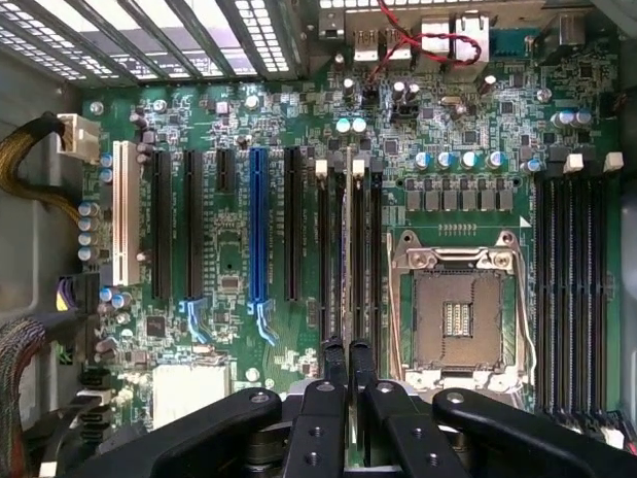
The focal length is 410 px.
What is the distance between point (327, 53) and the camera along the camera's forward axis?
0.24 metres

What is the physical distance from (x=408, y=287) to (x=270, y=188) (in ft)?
0.33

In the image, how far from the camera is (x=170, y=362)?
251 millimetres

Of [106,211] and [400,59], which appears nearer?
[400,59]

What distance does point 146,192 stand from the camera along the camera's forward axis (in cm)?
25.1

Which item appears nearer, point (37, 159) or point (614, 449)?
point (614, 449)

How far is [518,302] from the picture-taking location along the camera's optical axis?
0.766 ft

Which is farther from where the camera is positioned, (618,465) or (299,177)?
(299,177)

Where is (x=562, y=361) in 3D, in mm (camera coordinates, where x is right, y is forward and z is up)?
(138, 229, -69)

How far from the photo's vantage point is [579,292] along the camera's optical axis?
0.23 metres

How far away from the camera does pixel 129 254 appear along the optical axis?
24.0cm

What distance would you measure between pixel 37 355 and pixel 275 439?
0.672ft

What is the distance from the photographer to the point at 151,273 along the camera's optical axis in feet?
0.80

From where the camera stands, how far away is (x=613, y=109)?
0.745 feet

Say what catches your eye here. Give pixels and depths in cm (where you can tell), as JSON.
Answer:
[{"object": "processor socket", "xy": [460, 315], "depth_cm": 23.5}, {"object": "ram", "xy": [347, 247]}, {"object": "motherboard", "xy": [243, 124], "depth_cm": 24.8}]

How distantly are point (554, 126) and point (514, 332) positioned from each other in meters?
0.12

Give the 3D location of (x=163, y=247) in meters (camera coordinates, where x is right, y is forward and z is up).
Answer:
(-0.094, 0.245, -0.005)

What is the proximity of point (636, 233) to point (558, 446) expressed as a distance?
0.20 metres
